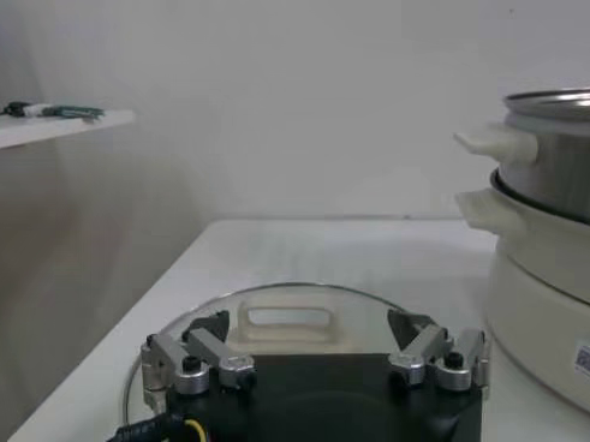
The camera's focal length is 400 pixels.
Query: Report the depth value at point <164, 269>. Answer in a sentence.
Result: Along the camera's viewing axis, point <164, 269> is 82.0 cm out.
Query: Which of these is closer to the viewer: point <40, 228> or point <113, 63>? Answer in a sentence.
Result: The nearer to the camera, of point <40, 228> and point <113, 63>, is point <113, 63>.
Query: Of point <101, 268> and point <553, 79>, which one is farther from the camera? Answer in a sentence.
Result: Of point <553, 79> and point <101, 268>, the one farther from the camera is point <101, 268>.
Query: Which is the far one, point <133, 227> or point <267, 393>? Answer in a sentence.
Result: Between point <133, 227> and point <267, 393>, the greater distance from the camera belongs to point <133, 227>.
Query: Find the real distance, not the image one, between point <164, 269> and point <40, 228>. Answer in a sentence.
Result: The actual distance between point <164, 269> and point <40, 228> is close to 28.5 cm.
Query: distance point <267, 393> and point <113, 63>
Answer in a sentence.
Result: The actual distance between point <267, 393> and point <113, 63> is close to 72.2 cm.
